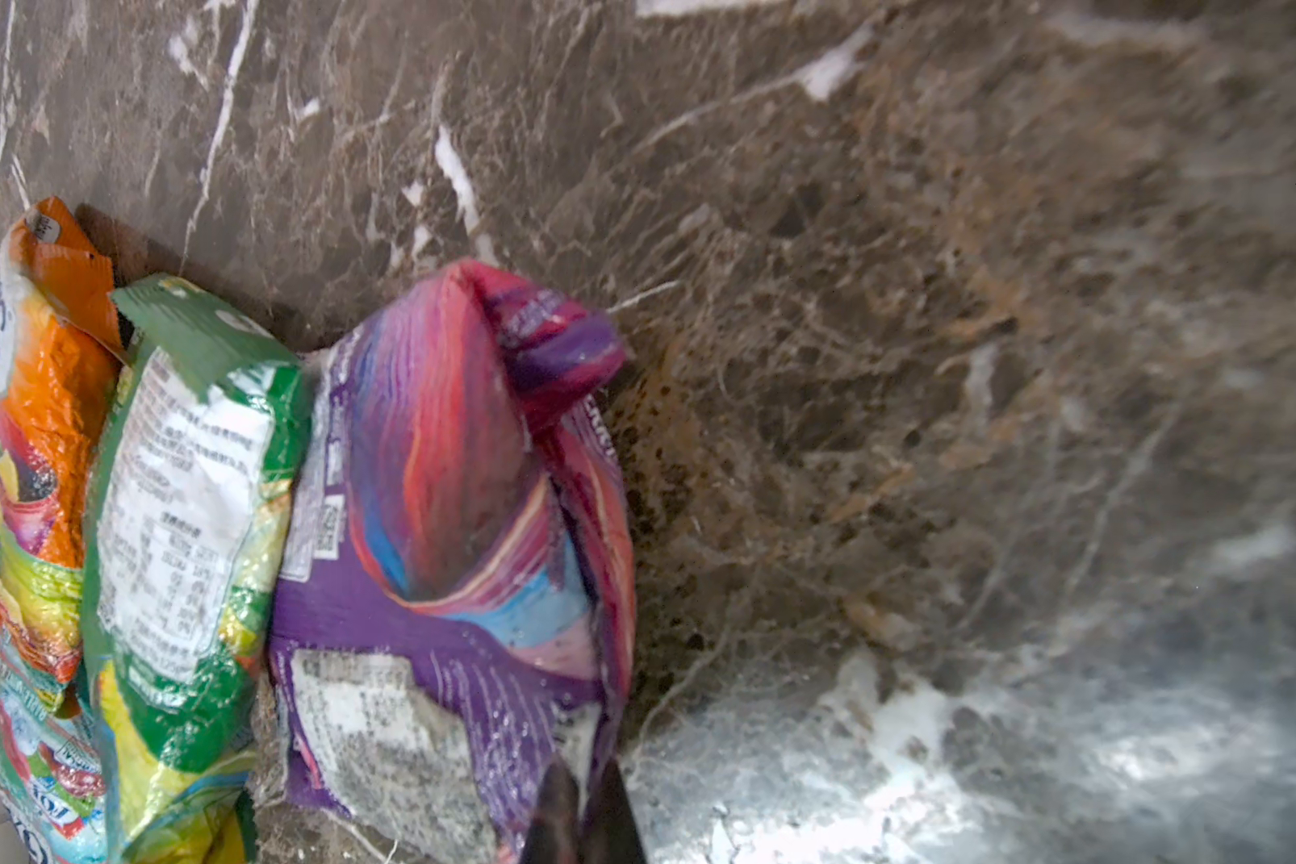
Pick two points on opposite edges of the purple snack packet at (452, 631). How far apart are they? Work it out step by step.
Real size ≈ 11.1 cm
Edges: (423, 852), (501, 272)
Size in the image = √((501 − 423)² + (852 − 272)²) = 585 px
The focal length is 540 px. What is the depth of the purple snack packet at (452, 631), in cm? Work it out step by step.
Distance from the camera = focal length × real size ÷ size in the image = 540 × 11.1 ÷ 585 = 10.2 cm
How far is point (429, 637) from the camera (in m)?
0.10
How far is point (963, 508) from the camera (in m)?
0.09
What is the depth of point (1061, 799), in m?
0.09
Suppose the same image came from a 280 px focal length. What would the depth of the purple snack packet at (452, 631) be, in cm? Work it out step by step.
Distance from the camera = focal length × real size ÷ size in the image = 280 × 11.1 ÷ 585 = 5.3 cm
